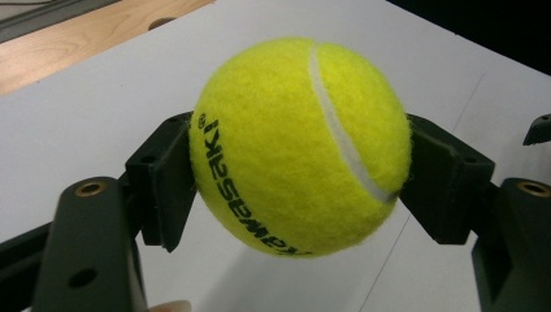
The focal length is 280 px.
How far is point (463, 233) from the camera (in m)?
0.081
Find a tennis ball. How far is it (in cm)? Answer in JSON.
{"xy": [300, 146], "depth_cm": 5.5}
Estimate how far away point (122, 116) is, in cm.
22.7
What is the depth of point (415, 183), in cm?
9.2
